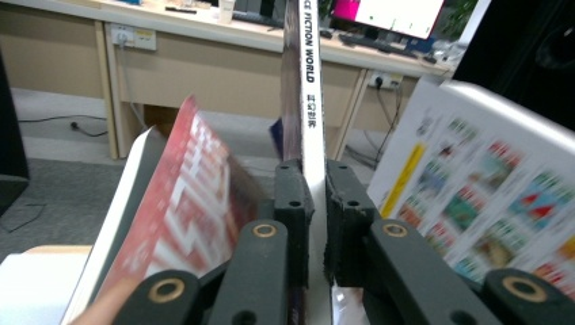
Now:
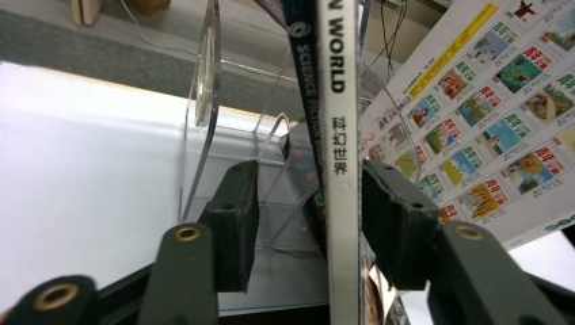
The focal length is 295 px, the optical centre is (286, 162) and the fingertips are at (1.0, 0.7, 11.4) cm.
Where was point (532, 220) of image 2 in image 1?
out of view
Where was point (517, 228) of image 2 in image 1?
out of view
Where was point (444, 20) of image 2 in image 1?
[386, 158]
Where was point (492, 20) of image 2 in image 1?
[425, 159]
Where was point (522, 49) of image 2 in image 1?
[456, 188]
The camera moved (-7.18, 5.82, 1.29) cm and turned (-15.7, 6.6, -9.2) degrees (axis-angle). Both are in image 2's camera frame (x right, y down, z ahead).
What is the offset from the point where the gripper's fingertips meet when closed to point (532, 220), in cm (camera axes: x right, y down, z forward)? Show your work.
In image 1: out of view, so can't triangulate
Estimated depth ≈ 19.6 cm
Right of the camera ≈ 16.5 cm
Down from the camera ≈ 3.9 cm
Offset = (right, down, depth) - fingertips = (16.5, 3.9, 19.6) - (1.0, 0.7, 11.4) = (15.5, 3.2, 8.2) cm
Would the fingertips close on that exact spot? no
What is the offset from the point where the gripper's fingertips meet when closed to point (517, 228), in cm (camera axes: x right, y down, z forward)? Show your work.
In image 1: out of view, so can't triangulate
Estimated depth ≈ 20.3 cm
Right of the camera ≈ 16.1 cm
Down from the camera ≈ 4.6 cm
Offset = (right, down, depth) - fingertips = (16.1, 4.6, 20.3) - (1.0, 0.7, 11.4) = (15.1, 3.9, 8.9) cm
Would the fingertips close on that exact spot? no
